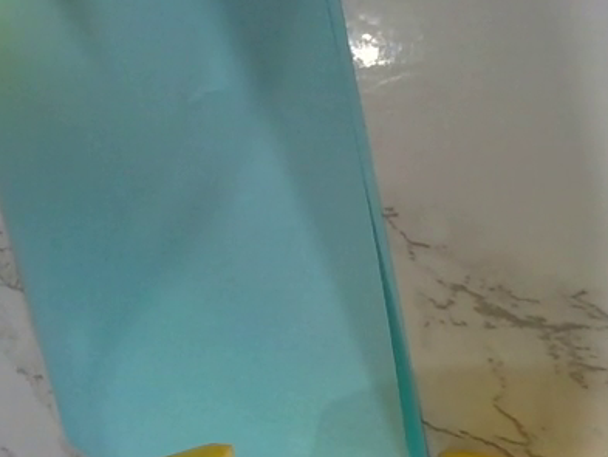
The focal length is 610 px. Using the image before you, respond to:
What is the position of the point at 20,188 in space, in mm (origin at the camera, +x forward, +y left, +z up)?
(139, 63, 9)

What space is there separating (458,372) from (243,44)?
56 mm

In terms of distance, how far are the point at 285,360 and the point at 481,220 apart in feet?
0.15

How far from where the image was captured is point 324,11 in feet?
0.27

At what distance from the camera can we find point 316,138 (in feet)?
0.29

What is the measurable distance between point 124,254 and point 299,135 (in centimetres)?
5.2

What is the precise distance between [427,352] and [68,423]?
0.11 meters

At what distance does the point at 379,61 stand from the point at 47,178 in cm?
8.4

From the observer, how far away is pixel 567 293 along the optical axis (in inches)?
2.84

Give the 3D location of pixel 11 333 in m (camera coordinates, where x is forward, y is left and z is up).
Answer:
(0.163, 0.077, -0.028)

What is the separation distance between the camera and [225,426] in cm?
12.0

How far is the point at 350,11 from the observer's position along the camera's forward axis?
7.8 centimetres

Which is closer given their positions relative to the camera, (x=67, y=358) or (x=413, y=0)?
(x=413, y=0)

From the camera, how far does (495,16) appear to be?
0.223ft

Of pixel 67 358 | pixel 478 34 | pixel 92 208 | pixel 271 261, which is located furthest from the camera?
pixel 67 358

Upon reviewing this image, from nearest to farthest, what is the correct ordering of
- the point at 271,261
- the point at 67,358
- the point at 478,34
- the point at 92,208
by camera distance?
1. the point at 478,34
2. the point at 271,261
3. the point at 92,208
4. the point at 67,358

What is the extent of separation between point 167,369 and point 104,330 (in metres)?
0.02

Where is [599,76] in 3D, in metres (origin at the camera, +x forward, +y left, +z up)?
(0.063, -0.031, 0.016)

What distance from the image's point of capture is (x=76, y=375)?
0.487 feet

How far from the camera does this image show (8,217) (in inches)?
5.73

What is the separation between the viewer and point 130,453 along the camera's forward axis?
145mm

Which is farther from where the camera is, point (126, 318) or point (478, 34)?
point (126, 318)

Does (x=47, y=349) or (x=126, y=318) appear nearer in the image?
(x=126, y=318)
